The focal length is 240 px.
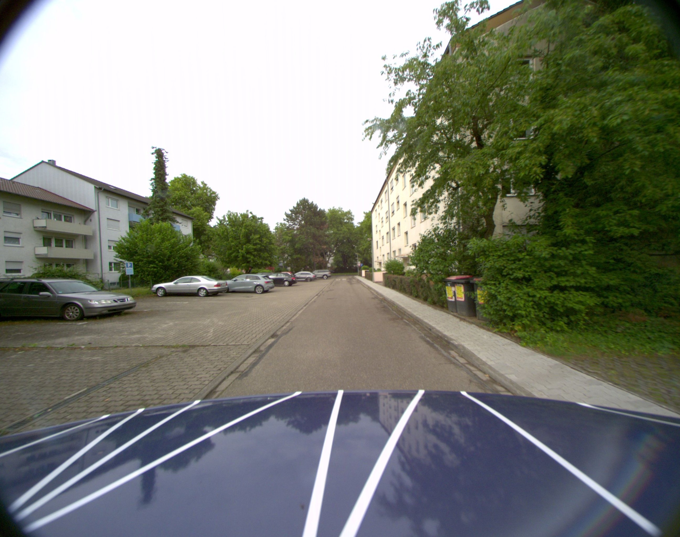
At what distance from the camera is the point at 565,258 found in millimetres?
4161

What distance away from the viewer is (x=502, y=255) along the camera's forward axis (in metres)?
4.65

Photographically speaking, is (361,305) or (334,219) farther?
(334,219)

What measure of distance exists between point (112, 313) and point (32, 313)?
2233mm

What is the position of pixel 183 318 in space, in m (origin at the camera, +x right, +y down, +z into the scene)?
(-6.07, 1.80, 9.17)

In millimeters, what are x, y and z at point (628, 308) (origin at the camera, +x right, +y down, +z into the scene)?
(5883, 766, 4891)

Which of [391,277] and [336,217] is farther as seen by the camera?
[336,217]

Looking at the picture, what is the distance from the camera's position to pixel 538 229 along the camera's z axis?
4.94 meters

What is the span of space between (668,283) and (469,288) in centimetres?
444

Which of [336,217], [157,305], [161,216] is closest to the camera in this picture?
[157,305]

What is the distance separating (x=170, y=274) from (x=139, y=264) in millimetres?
1959

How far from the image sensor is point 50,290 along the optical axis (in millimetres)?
8215

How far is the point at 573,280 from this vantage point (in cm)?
417

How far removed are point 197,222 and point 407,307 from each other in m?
53.8

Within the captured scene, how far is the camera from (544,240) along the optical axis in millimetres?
4770

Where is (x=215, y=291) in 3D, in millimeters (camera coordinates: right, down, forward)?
(-8141, 1337, 15422)

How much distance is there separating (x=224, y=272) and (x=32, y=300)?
1941 centimetres

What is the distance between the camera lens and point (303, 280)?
3617 centimetres

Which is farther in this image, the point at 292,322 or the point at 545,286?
the point at 292,322

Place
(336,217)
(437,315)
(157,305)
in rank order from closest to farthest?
(437,315)
(157,305)
(336,217)

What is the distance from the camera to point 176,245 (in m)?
18.7

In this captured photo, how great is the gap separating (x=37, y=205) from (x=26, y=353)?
32018mm

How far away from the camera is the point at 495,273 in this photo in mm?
4590
